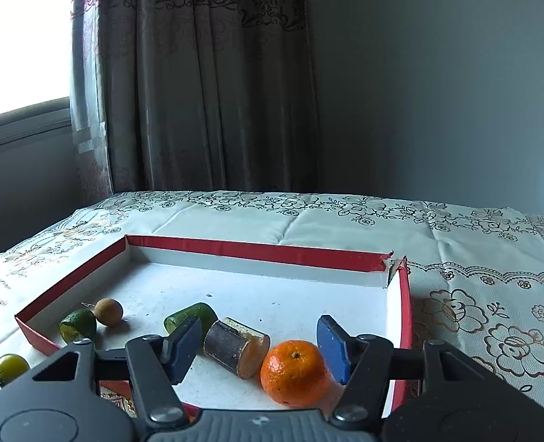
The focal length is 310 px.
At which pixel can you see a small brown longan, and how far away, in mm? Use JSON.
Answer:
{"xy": [108, 311], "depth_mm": 235}

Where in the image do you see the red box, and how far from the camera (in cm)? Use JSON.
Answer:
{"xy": [262, 249], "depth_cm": 31.0}

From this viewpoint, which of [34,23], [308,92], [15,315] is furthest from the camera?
[308,92]

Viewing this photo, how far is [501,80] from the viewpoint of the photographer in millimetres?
691

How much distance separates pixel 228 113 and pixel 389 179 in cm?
60.5

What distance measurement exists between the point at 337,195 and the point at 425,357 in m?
0.49

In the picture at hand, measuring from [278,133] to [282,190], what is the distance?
22.0cm

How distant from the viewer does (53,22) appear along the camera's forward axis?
64.2 cm

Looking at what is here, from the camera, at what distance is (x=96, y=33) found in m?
0.59

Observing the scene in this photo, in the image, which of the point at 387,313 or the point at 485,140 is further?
the point at 485,140

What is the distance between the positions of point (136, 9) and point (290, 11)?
0.67 m

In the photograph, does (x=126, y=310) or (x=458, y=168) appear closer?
(x=126, y=310)

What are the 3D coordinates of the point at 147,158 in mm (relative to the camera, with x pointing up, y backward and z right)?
(162, -742, -310)

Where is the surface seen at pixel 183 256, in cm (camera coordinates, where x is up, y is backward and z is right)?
(-3.8, -33.6, -9.7)

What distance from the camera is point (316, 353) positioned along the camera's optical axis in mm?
173

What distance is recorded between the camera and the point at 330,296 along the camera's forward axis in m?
0.27

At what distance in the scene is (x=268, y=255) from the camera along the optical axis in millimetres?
309

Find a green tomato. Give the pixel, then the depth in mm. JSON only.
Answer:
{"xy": [11, 368], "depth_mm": 154}

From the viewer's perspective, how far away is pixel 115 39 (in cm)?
61.7

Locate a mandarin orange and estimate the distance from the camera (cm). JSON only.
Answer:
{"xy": [294, 372], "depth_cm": 16.1}

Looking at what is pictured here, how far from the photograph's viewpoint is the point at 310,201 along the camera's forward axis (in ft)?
1.77

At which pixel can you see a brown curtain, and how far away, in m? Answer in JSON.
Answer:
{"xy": [203, 79], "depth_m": 0.826}

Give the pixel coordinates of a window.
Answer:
(10,41)
